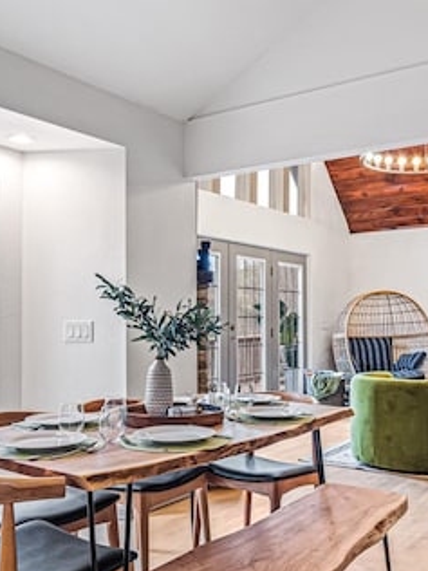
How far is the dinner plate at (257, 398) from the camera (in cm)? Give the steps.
Edges: (233, 399), (280, 398)
Physical size ≈ 19.8 cm
Apparent size = sqrt((280 - 233)^2 + (399 - 398)^2) = 47 px
Focal length ≈ 620 px
Depth = focal length * physical size / apparent size = 620 * 19.8 / 47 = 261.2 cm
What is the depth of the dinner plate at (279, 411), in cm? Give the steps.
Edges: (242, 413), (309, 412)
Physical size ≈ 25.2 cm
Apparent size = sqrt((309 - 242)^2 + (413 - 412)^2) = 67 px
Depth = focal length * physical size / apparent size = 620 * 25.2 / 67 = 233.2 cm
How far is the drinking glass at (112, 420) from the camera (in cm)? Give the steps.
Edges: (114, 398), (109, 442)
Physical size ≈ 14.7 cm
Apparent size = sqrt((114 - 109)^2 + (442 - 398)^2) = 44 px
Depth = focal length * physical size / apparent size = 620 * 14.7 / 44 = 207.1 cm
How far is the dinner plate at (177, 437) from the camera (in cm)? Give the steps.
Edges: (128, 436), (215, 434)
Physical size ≈ 27.6 cm
Apparent size = sqrt((215 - 128)^2 + (436 - 434)^2) = 87 px
Depth = focal length * physical size / apparent size = 620 * 27.6 / 87 = 196.7 cm
